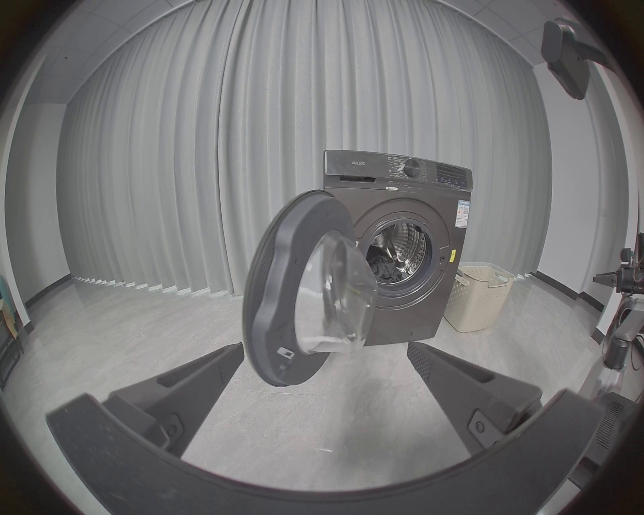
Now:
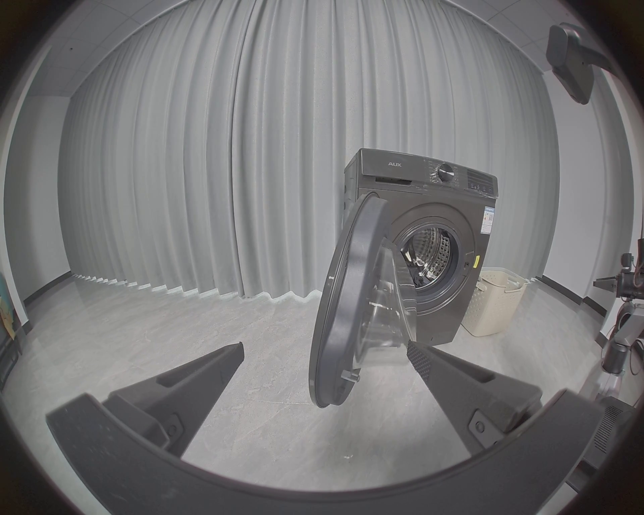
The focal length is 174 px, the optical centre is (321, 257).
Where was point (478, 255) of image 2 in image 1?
[454, 250]
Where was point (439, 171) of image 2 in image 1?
[405, 167]
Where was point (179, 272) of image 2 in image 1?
[174, 272]
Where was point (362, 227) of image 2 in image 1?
[290, 221]
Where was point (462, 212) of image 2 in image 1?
[433, 206]
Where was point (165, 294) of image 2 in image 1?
[161, 294]
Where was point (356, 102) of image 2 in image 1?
[336, 104]
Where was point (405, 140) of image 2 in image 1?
[385, 140]
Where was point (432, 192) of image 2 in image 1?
[399, 188]
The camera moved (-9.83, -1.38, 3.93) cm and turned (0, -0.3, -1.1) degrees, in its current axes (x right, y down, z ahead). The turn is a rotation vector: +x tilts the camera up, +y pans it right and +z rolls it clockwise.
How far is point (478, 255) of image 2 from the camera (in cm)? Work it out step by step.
Same point in image 1: (454, 250)
Lens distortion: too large to triangulate
Estimated depth ≈ 57.3 cm
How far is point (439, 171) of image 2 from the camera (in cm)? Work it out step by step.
Same point in image 1: (405, 167)
Lens distortion: too large to triangulate
Estimated depth ≈ 46.6 cm
